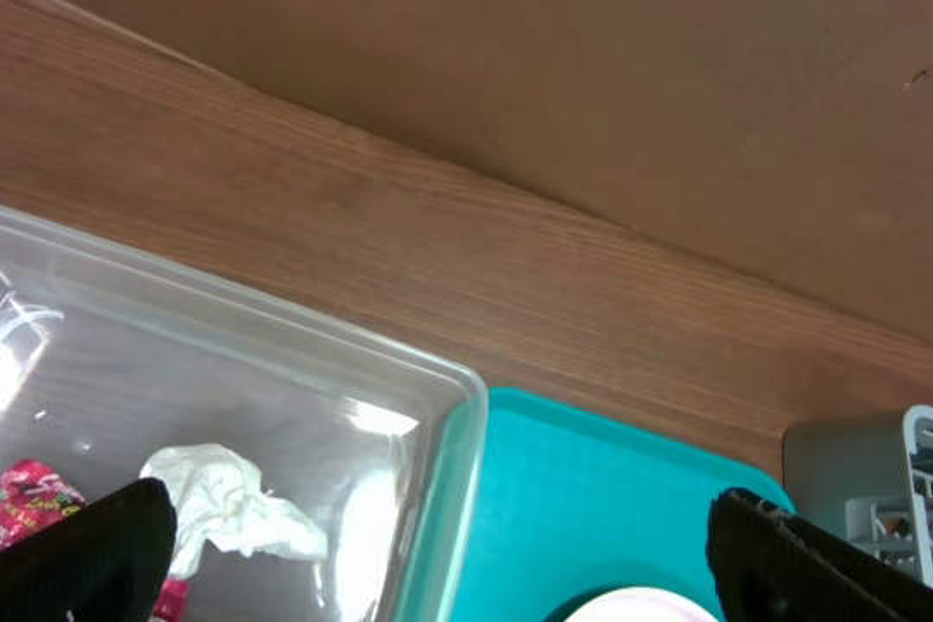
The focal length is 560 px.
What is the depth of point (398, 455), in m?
0.394
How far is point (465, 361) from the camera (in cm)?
44.1
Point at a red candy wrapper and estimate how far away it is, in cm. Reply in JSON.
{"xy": [33, 500], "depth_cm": 30.4}
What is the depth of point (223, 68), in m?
0.474
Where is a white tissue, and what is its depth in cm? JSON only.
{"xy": [228, 515], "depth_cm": 31.3}
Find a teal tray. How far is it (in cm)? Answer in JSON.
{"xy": [598, 491], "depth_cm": 42.7}
